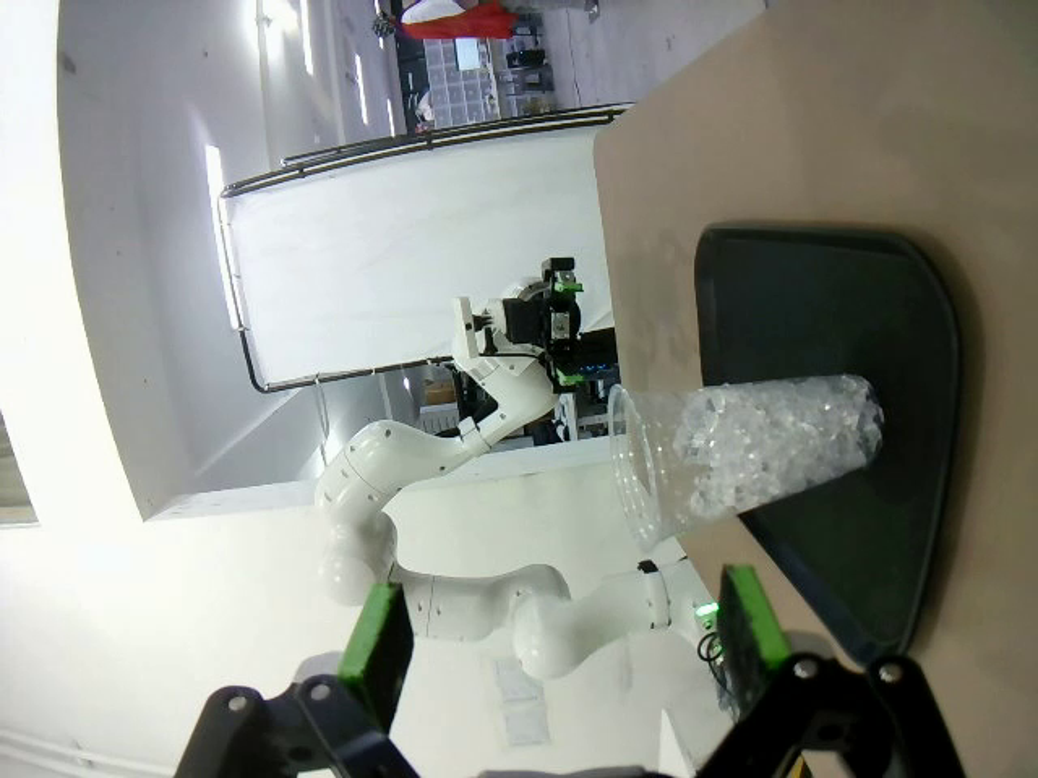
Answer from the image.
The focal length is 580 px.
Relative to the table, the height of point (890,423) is 0 mm.
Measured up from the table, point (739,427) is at 97 mm.
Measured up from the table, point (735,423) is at 99 mm.
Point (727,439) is 106 mm above the table.
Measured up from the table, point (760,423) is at 86 mm.
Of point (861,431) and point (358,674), point (358,674) is higher.
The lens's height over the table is 216 mm.
